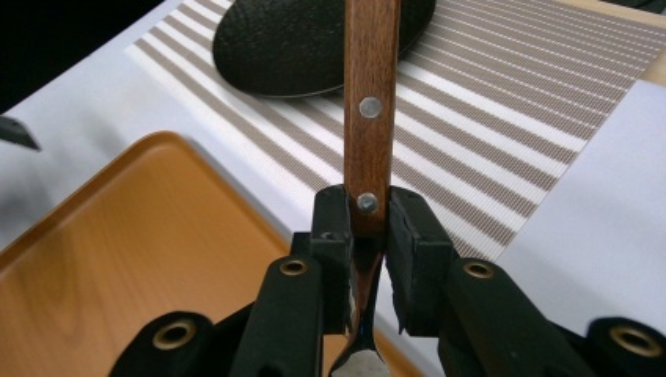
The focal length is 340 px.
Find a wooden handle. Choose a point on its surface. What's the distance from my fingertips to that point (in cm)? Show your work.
Where the fingertips would meet: at (359, 214), depth: about 11.2 cm
Wooden handle: at (376, 137), depth: about 8.5 cm
Ahead = object depth - fingertip depth = 8.5 - 11.2 = -2.7 cm
Right of the fingertips: about 0.2 cm
Down from the fingertips: about -2.1 cm
Straight-line distance = sqrt(ahead^2 + right^2 + down^2) = sqrt((-2.7)^2 + 0.2^2 + (-2.1)^2) = 3.4 cm
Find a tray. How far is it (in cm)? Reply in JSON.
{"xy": [153, 245], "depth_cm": 25.0}
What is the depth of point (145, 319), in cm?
22.2
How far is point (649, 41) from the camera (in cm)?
24.2
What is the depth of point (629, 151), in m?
0.204
